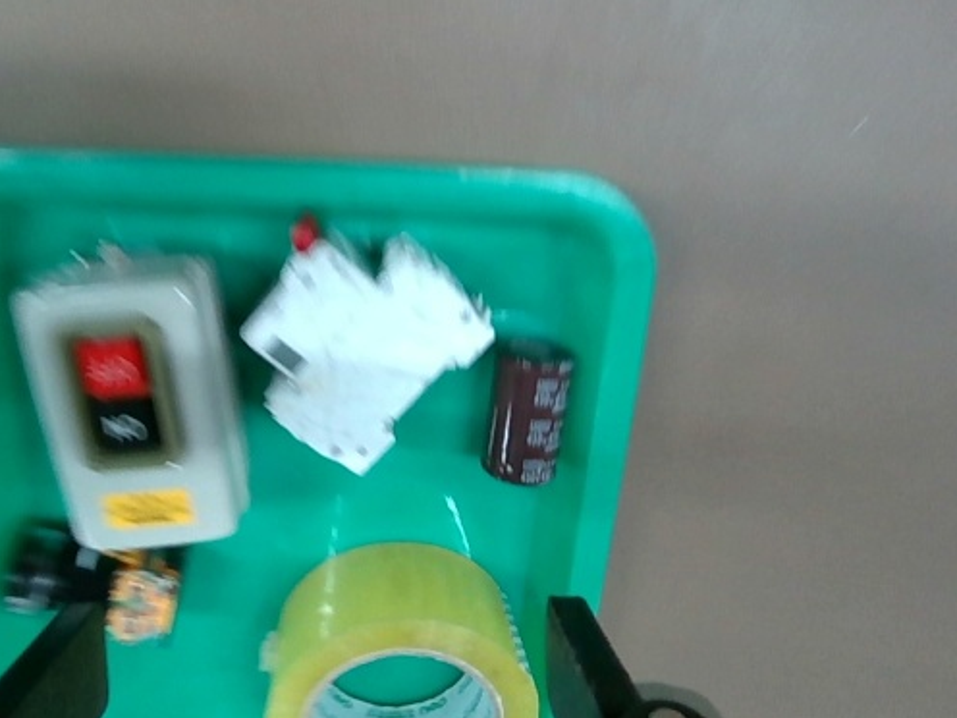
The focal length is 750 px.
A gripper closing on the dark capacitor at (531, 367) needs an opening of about 3 centimeters.
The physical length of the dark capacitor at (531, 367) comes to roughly 6 centimeters.
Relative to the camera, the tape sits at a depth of 29 centimeters.
